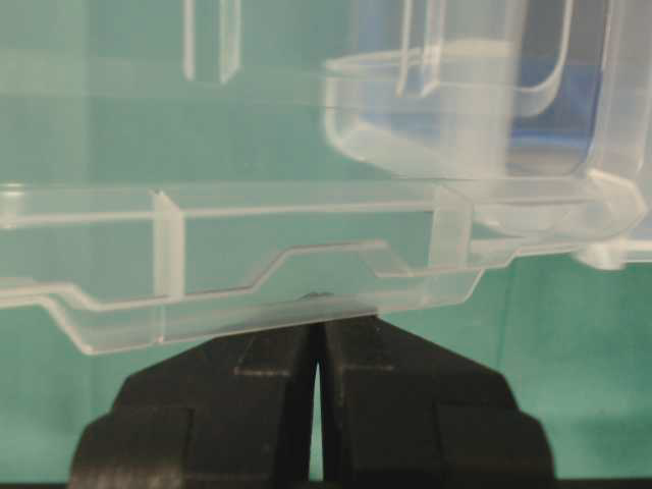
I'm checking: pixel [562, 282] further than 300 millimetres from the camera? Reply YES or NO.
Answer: YES
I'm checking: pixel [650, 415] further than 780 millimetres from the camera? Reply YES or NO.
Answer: NO
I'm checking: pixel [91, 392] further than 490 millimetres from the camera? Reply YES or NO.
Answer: NO
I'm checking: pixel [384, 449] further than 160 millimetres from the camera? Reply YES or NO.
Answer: NO
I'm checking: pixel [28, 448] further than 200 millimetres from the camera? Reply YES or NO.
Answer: YES
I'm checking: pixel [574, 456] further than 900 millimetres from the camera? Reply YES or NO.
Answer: NO
